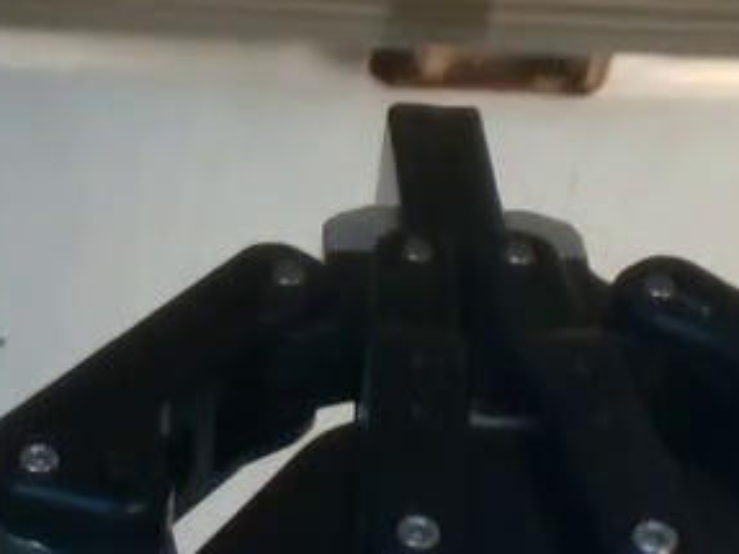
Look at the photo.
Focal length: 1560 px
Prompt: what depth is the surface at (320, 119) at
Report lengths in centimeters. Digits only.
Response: 46.3

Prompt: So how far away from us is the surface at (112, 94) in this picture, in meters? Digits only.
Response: 0.453

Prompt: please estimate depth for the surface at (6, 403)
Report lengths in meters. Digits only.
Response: 0.484

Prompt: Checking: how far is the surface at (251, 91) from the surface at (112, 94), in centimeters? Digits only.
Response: 4.0

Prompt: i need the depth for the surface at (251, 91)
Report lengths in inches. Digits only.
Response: 18.0

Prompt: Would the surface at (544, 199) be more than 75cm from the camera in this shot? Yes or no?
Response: no

